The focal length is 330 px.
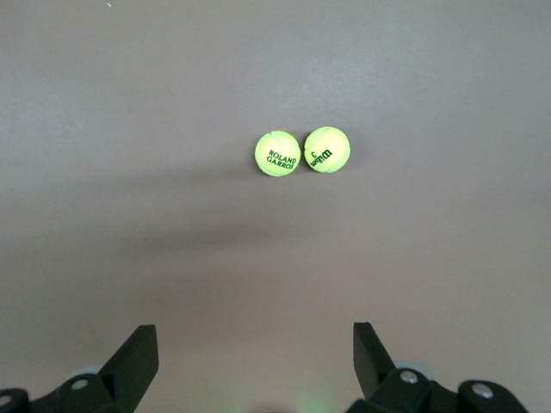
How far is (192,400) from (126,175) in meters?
0.452

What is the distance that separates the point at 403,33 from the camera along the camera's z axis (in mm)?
488

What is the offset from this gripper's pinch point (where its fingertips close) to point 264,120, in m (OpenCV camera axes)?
(-0.009, -0.195, 0.355)

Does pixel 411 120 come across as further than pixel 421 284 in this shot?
No

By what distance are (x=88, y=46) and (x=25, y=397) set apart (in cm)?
53.5

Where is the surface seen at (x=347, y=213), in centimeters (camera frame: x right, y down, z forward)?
(11.6, 1.0, 55.5)

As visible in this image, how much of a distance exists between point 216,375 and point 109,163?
1.424 feet

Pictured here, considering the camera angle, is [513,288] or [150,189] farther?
[513,288]

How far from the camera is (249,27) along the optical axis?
19.16 inches

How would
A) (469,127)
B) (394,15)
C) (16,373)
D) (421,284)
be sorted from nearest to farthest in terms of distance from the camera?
(394,15) < (469,127) < (421,284) < (16,373)

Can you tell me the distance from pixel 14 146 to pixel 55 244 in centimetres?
17.1

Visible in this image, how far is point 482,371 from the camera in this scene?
24.81 inches

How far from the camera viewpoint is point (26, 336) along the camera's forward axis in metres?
0.614

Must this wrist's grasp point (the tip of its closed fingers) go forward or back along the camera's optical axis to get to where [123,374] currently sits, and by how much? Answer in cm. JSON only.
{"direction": "back", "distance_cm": 4.7}

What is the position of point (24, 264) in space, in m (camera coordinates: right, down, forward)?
(-0.443, 0.099, 0.578)

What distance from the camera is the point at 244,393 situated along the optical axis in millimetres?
644

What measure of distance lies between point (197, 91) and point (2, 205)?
0.382 metres

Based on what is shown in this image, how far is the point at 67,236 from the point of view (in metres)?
0.565

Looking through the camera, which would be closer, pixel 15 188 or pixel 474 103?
pixel 474 103

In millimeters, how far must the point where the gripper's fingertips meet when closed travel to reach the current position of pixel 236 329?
479

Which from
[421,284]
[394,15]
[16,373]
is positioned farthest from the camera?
[16,373]

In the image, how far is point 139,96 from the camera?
1.675 ft

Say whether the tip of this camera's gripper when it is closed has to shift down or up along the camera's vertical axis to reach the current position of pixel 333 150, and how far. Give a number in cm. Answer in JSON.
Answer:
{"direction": "up", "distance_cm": 14.1}

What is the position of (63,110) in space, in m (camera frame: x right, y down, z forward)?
(-0.334, -0.152, 0.515)

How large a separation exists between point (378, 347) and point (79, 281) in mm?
609

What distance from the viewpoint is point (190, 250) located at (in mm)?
571

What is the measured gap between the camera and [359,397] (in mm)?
646
